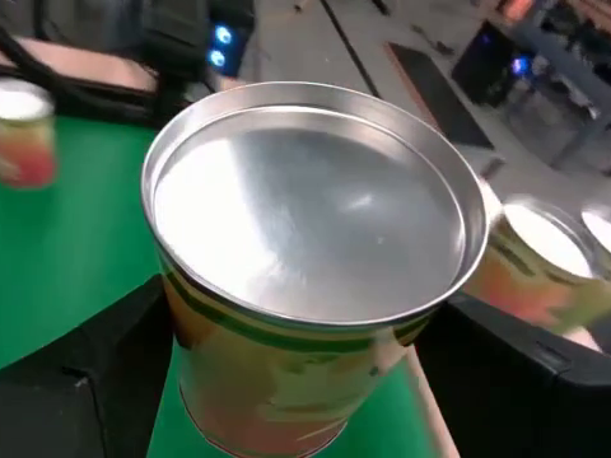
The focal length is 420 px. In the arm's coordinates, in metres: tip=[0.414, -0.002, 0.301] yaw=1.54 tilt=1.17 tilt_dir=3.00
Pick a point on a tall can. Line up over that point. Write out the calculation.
Tall can: pixel (539, 262)
Going straight down, the gripper lands at: (303, 299)
Error right in the picture ≈ 0.181 m
Error up in the picture ≈ 0.105 m
Picture right, in the arm's axes = (cos(yaw), sin(yaw)) = (cos(1.54), sin(1.54)) = (0.031, 1.000)
Picture up, in the arm's axes = (-sin(yaw), cos(yaw)) = (-1.000, 0.031)
Move = error right × picture right + error up × picture up = 0.181 × (0.031, 1.000) + 0.105 × (-1.000, 0.031) = (-0.099, 0.184) m
Goal = tip + move = (0.414, -0.002) + (-0.099, 0.184) = (0.315, 0.182) m
Length of the move = √((-0.099)² + 0.184²) = 0.209 m
Lined up before the move (within 0.02 m)? 0.209 ≥ 0.02, so no
